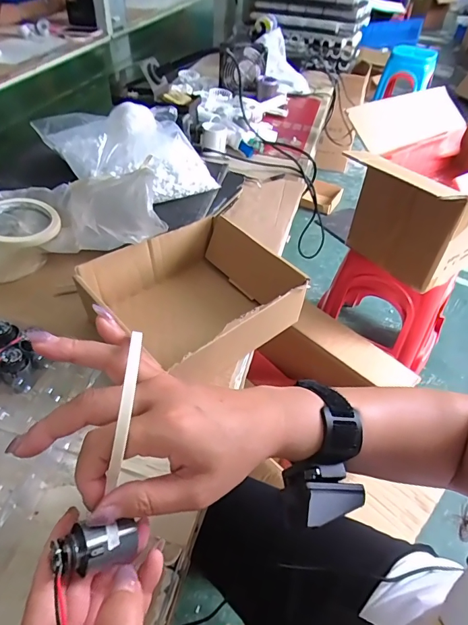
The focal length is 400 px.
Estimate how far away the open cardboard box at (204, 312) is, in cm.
48.3
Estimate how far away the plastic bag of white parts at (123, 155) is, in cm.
58.5
